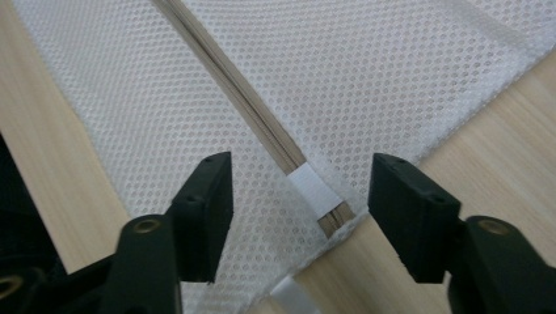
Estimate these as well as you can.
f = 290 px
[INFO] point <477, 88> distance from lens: 0.131 metres
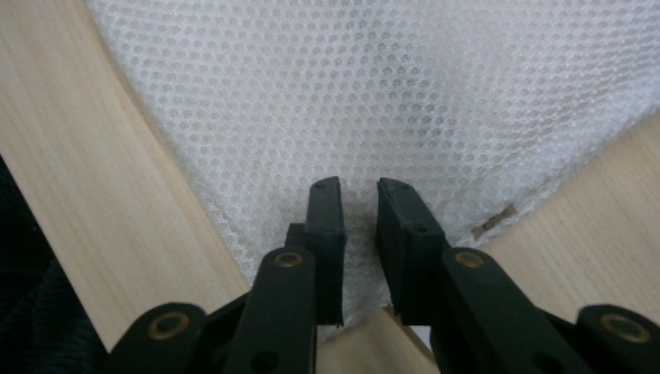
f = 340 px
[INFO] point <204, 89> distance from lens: 0.104 metres
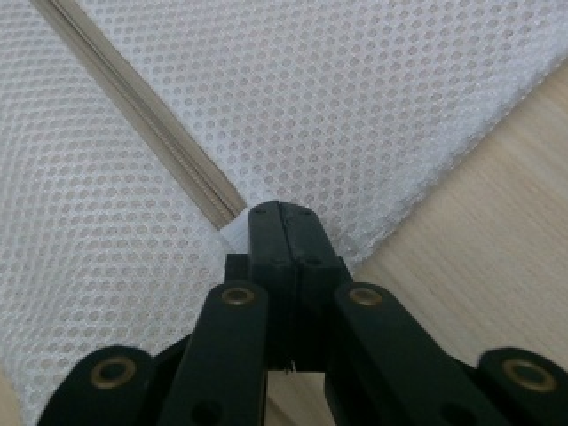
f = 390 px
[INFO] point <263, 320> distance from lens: 0.062 metres
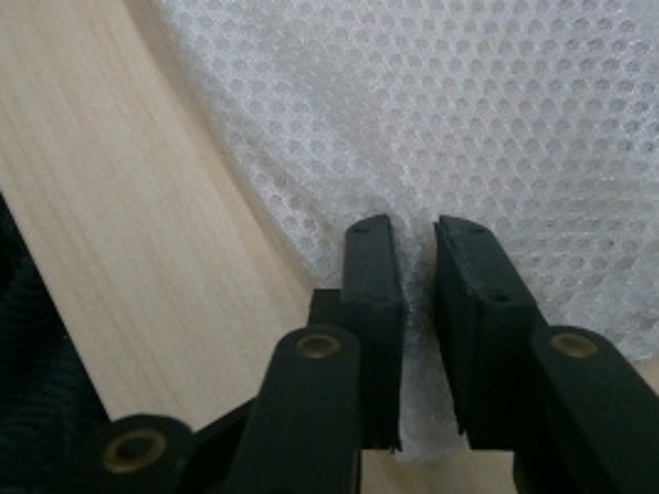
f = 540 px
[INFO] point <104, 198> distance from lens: 0.124 metres
